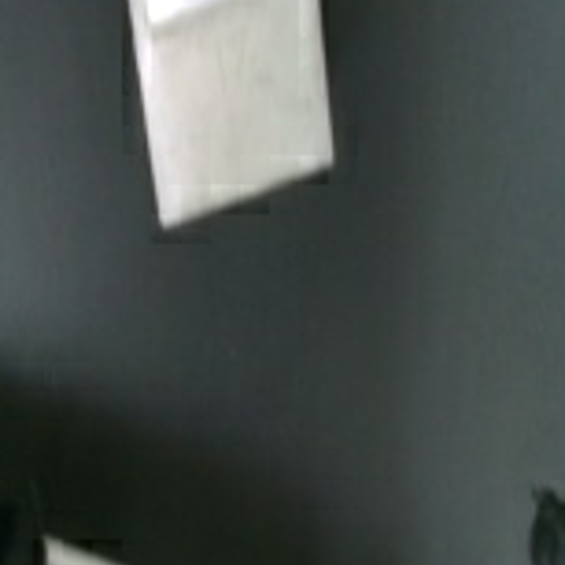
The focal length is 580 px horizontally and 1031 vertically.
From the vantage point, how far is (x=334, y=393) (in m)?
0.142

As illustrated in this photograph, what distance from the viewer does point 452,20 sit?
0.127 metres

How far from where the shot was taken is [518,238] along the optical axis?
0.453ft

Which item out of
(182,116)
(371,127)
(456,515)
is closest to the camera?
(182,116)

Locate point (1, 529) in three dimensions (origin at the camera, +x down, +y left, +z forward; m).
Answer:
(0.018, 0.036, 0.075)

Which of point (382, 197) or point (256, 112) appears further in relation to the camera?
point (382, 197)

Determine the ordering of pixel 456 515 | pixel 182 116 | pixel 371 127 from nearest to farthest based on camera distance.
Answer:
1. pixel 182 116
2. pixel 371 127
3. pixel 456 515

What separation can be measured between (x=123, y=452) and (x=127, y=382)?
0.035ft

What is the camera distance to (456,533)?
5.98 inches

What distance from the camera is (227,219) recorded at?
0.131m

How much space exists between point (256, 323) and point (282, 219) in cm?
1.5

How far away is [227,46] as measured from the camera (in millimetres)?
94

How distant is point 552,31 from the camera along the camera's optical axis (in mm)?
130

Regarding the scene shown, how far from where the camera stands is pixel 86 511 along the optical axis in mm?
143

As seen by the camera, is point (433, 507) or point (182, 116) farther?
point (433, 507)

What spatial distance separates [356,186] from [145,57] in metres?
0.056

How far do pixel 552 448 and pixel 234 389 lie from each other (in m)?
0.078

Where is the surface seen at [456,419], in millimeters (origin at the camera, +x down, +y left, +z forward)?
(19, -42, 146)

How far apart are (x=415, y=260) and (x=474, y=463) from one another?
3.4cm

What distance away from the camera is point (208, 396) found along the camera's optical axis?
5.49 inches

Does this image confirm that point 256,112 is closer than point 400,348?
Yes

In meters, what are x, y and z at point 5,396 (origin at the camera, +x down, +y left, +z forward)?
(0.015, 0.065, 0.135)
